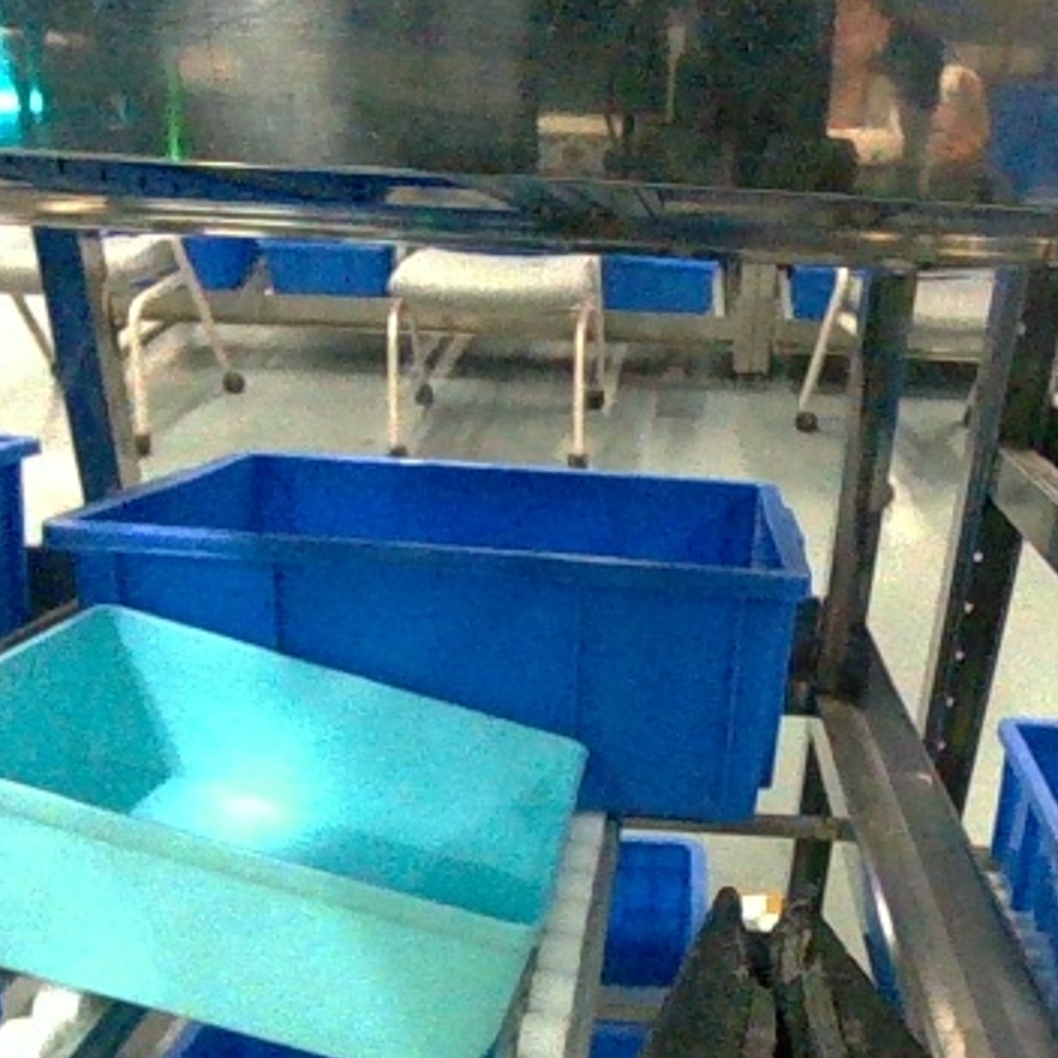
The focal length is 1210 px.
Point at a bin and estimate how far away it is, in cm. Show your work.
Location: (599, 608)
Endpoints: (137, 609), (788, 655)
Span in pixels = √((788 - 137)² + (655 - 609)²) = 653 px
Actual span ≈ 41.8 cm
Depth = focal length × actual span / span in pixels = 1210 × 41.8 / 653 = 77.5 cm
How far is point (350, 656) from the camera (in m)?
0.779
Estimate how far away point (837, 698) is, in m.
1.003
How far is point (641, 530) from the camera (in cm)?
110.5
